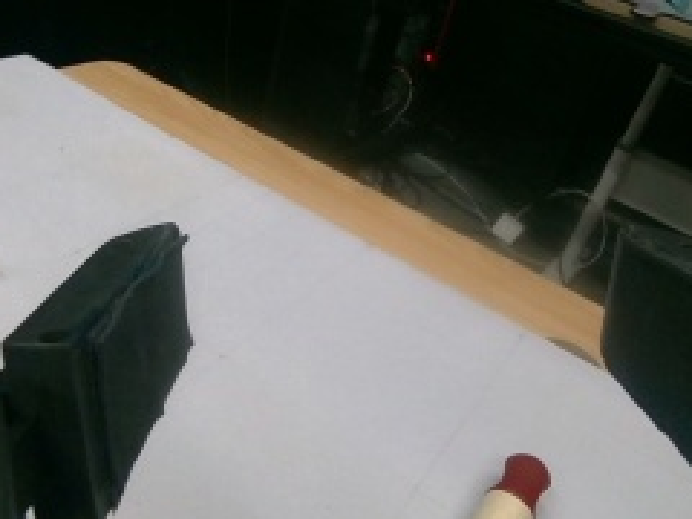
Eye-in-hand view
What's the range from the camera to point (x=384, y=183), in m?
About 1.931 meters from the camera.

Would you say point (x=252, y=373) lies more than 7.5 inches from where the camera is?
Yes

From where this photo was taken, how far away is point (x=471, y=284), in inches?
Approximately 18.2 inches.

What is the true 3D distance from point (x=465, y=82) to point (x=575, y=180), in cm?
It's about 48.6 centimeters.

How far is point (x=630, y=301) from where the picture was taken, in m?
0.094 meters or so.

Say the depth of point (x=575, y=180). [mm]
Roughly 1690 millimeters from the viewpoint.

